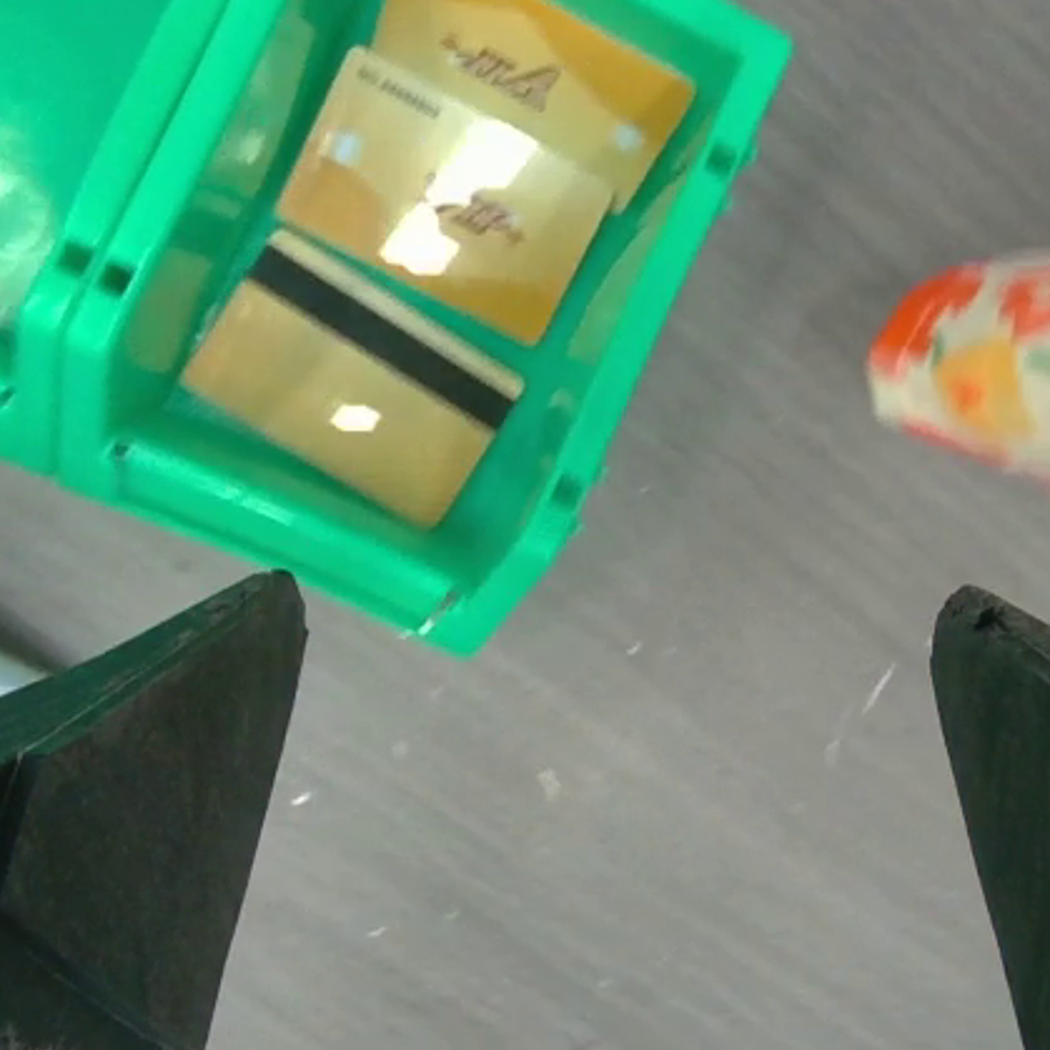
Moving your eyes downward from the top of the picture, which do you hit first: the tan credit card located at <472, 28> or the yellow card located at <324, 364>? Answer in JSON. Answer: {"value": "the tan credit card"}
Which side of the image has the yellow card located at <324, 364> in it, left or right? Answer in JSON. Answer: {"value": "left"}
